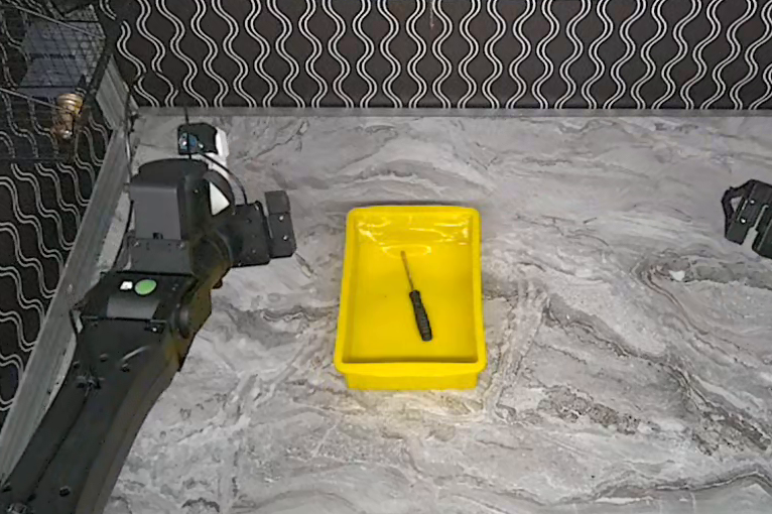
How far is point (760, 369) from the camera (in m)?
0.953
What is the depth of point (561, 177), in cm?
114.9
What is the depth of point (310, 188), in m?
1.133
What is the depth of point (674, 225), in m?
1.090
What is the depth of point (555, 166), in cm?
116.9
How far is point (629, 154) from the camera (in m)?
1.176
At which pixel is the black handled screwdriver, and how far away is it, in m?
(424, 331), 0.964 m
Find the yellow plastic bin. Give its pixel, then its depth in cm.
(379, 345), 95.9 cm
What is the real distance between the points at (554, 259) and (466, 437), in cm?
28.6
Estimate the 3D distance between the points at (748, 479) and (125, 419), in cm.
69.5
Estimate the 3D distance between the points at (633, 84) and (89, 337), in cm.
93.3
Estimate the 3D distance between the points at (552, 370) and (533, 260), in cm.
16.8
